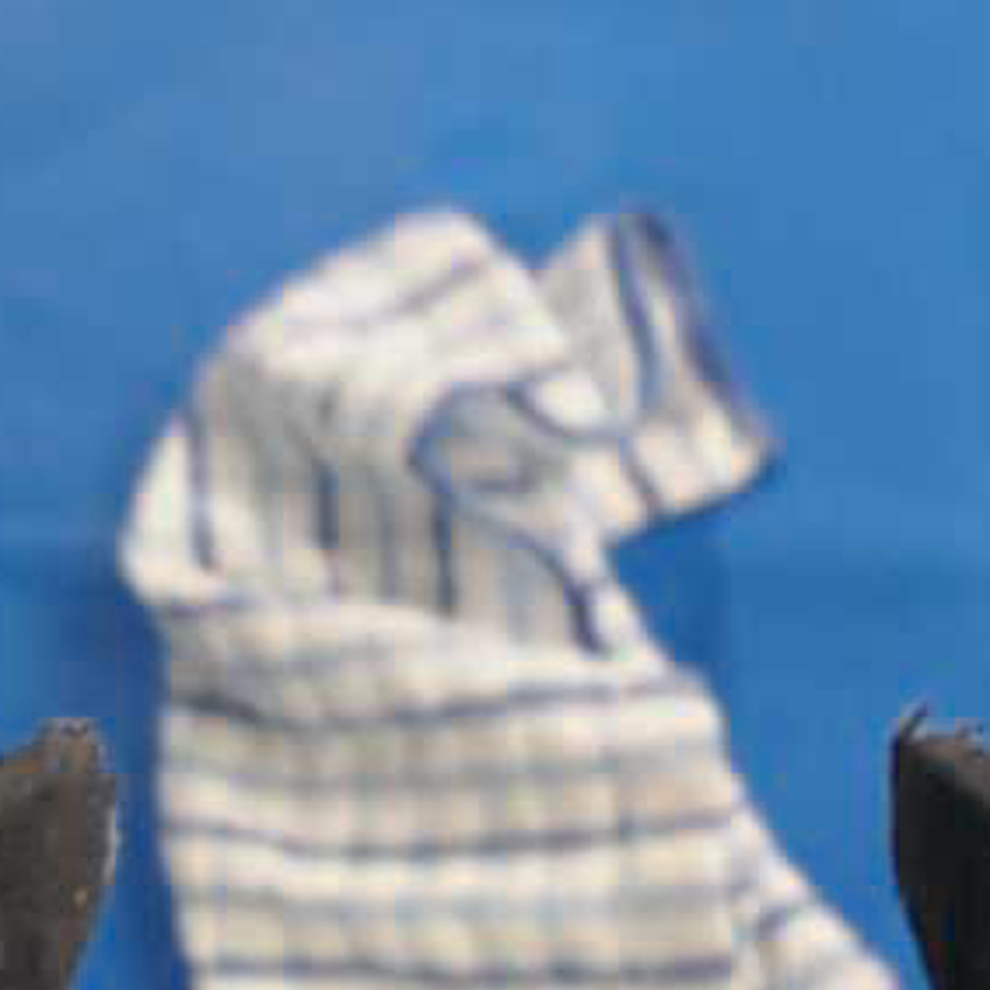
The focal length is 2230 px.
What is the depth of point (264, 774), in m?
0.432
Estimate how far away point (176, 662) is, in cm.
44.4
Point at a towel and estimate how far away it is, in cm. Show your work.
Position in the image: (456, 788)
Edges: (165, 866), (726, 731)
Span in the image = √((726 - 165)² + (866 - 731)²) = 577 px
Actual span ≈ 11.0 cm
Distance from the camera = focal length · actual span / span in the image = 2230 · 11.0 / 577 = 42.5 cm
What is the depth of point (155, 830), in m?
0.436
